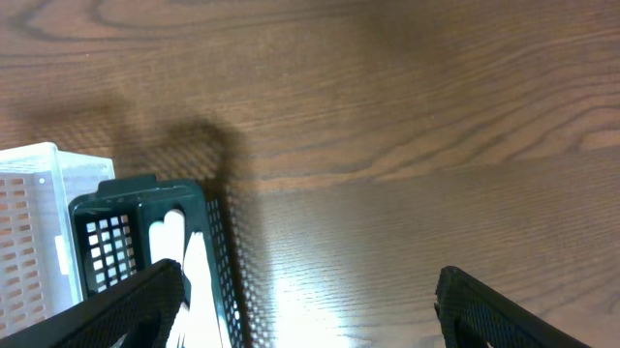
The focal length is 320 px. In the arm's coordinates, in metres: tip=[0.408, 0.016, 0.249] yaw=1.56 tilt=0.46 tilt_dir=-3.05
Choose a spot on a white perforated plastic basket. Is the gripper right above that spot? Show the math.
White perforated plastic basket: at (35, 283)
Spot straight below the gripper: (320, 209)
Error right in the image ~ -0.324 m
Error up in the image ~ -0.087 m
Image right, in the arm's axes = (cos(yaw), sin(yaw)) = (cos(1.56), sin(1.56)) = (0.011, 1.000)
Image up, in the arm's axes = (-sin(yaw), cos(yaw)) = (-1.000, 0.011)
Move = error right * image right + error up * image up = -0.324 * (0.011, 1.000) + (-0.087) * (-1.000, 0.011) = (0.083, -0.325) m
Goal = tip + move = (0.408, 0.016) + (0.083, -0.325) = (0.491, -0.309) m
Distance to move = sqrt(0.083**2 + (-0.325)**2) = 0.335 m
Lined up (within 0.02 m)? 0.335 >= 0.02, so no
